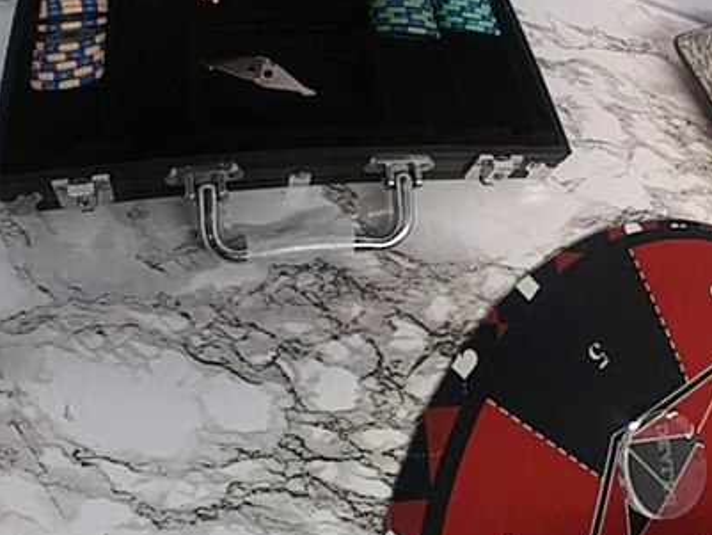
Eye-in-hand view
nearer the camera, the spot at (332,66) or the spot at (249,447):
spot at (249,447)
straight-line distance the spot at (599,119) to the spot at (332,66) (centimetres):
18.6
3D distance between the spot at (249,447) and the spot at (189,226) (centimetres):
10.9
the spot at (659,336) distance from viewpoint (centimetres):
32.0
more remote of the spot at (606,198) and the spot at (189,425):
spot at (606,198)
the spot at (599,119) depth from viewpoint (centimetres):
38.0
